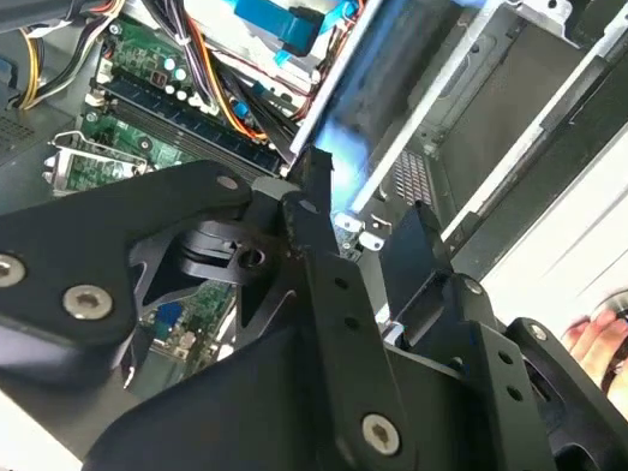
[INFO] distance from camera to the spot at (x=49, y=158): 0.366 meters
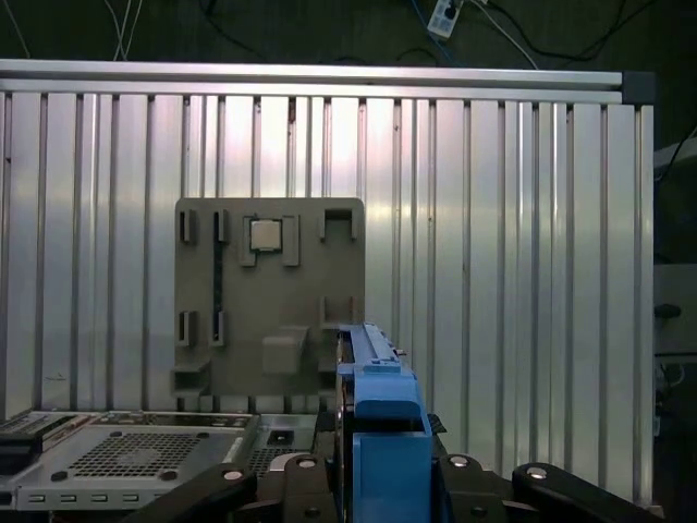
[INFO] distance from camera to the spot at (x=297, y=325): 0.476 meters
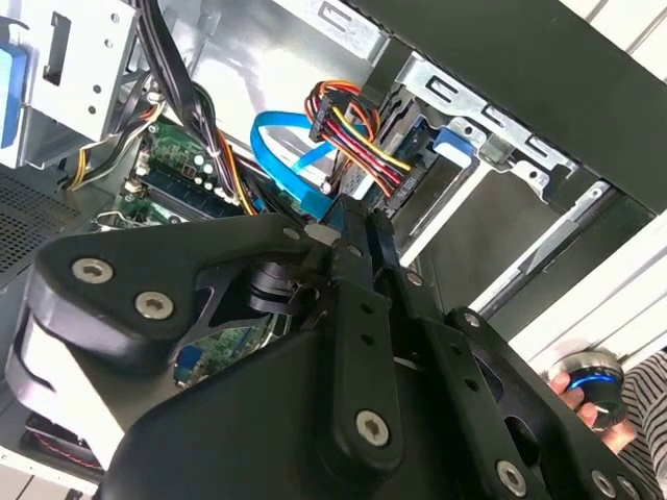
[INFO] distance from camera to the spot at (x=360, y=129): 0.230 meters
